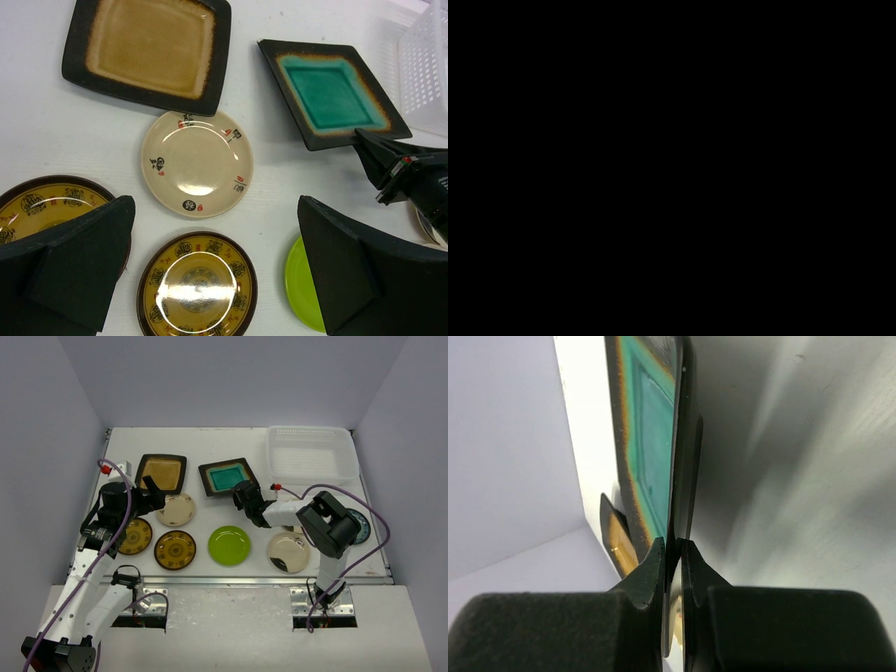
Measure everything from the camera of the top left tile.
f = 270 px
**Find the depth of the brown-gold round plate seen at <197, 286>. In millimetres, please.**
339

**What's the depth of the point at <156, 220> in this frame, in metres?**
0.339

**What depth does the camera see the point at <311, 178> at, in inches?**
16.8

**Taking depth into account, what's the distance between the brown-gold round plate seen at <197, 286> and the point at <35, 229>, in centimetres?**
19.4

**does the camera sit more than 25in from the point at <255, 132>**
no

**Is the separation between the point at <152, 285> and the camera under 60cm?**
yes

